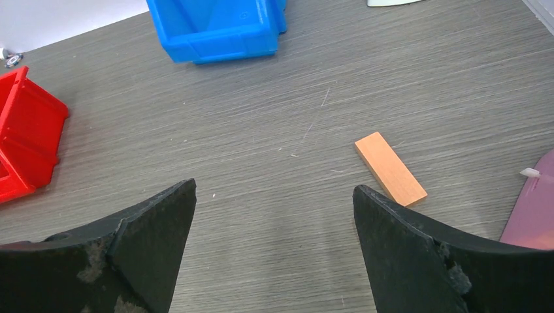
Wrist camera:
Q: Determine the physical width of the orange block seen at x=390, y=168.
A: 28 mm.
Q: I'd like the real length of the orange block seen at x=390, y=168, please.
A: 74 mm.
